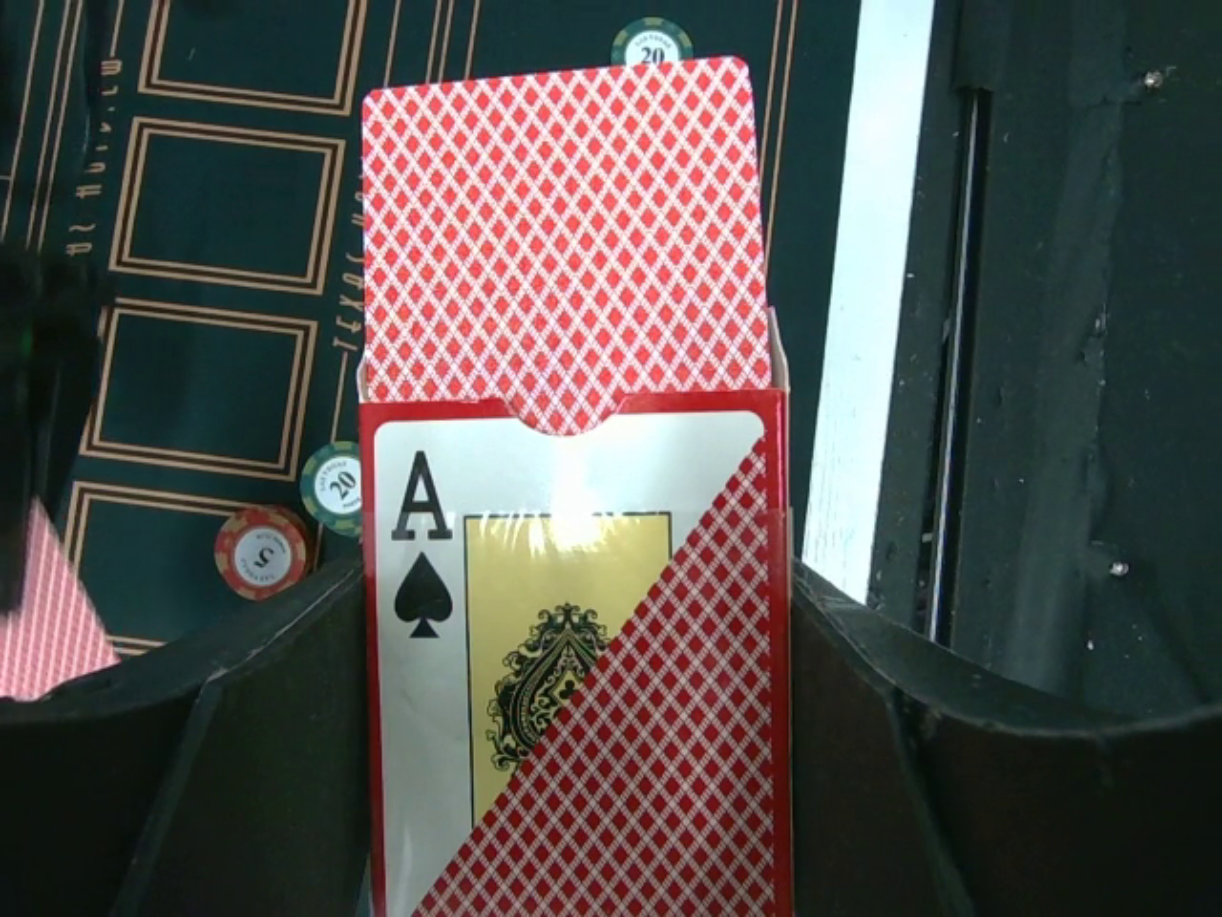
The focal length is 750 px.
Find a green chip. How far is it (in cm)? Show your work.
Pixel: (652, 39)
Edge pixels: (615, 41), (690, 41)
Apparent span = 690 - 615 = 75 px
True span ≈ 3.7 cm
Distance from the camera = focal length × true span / apparent span = 750 × 3.7 / 75 = 37.0 cm
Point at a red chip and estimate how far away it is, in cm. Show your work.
Pixel: (260, 539)
Edge pixels: (214, 553), (308, 553)
Apparent span = 308 - 214 = 94 px
True span ≈ 4.5 cm
Distance from the camera = focal length × true span / apparent span = 750 × 4.5 / 94 = 35.9 cm
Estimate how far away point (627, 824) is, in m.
0.055
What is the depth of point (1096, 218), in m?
0.366
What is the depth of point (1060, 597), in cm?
35.6
